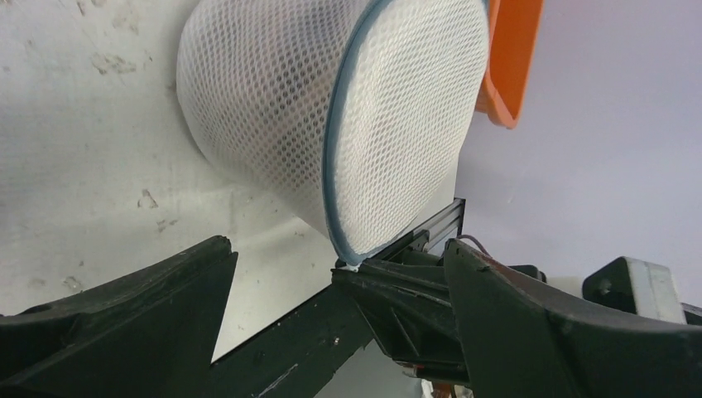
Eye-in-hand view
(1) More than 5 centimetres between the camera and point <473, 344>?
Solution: Yes.
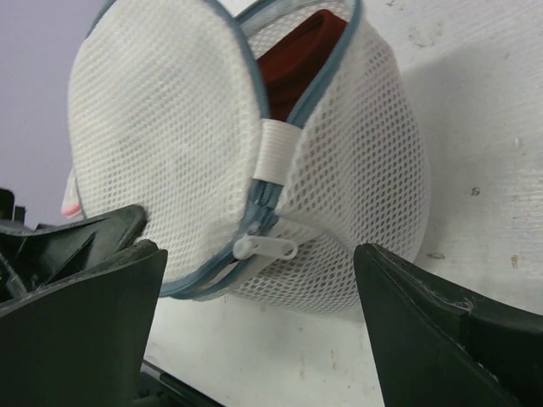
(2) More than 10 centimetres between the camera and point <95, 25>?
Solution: Yes.
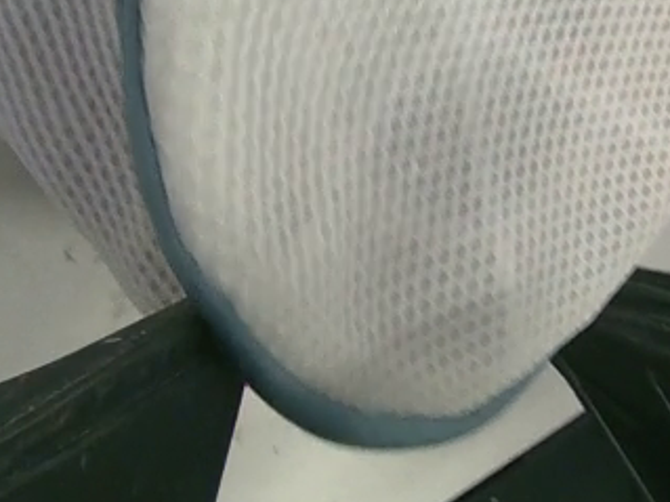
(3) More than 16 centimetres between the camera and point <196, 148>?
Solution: No.
